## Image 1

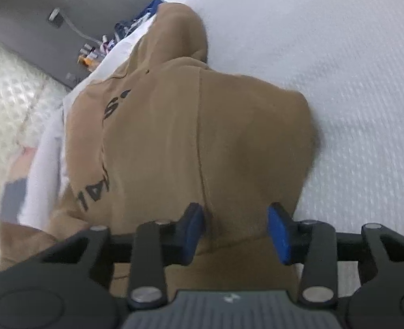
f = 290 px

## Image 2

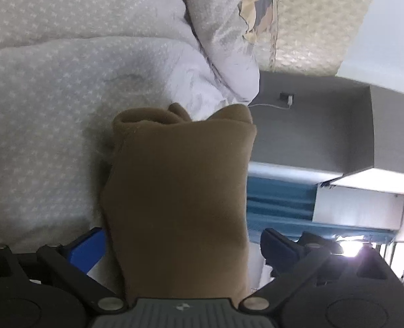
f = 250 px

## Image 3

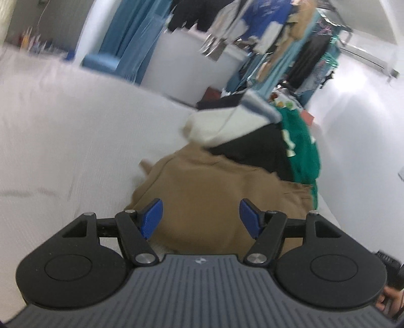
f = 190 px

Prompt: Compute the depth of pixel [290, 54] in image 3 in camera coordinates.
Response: 138.5 centimeters

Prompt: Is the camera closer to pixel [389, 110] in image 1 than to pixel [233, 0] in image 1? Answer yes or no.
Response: yes

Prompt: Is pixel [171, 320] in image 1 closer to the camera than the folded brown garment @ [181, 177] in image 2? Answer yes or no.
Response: yes

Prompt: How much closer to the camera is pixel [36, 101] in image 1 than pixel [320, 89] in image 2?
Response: 19.2 centimeters

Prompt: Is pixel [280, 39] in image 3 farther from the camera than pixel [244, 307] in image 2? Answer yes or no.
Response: yes

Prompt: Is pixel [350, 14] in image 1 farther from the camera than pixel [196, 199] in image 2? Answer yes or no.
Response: yes

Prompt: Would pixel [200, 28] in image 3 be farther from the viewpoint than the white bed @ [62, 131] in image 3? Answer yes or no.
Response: yes

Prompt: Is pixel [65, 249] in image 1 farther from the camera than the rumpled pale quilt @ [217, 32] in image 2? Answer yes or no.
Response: no

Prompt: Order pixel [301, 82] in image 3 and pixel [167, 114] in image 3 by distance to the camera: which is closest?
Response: pixel [167, 114] in image 3

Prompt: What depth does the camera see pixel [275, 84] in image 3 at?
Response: 155.2 centimeters

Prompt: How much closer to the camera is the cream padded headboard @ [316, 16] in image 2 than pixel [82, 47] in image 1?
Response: 74.7 centimeters

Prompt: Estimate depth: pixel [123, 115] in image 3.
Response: 53.2 centimeters

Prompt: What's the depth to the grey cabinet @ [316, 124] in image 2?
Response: 154.9 centimeters

